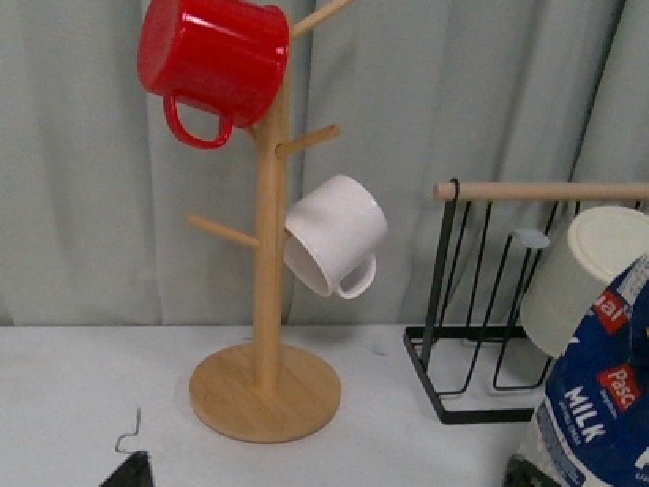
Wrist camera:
Question: Would you need to slide right to line up with the cup at pixel column 337, row 228? (Y/N)
Answer: Y.

Question: Suppose you drive the end effector forward by 69 centimeters. Would you still come up short of the cup at pixel column 337, row 228? (Y/N)
Answer: N.

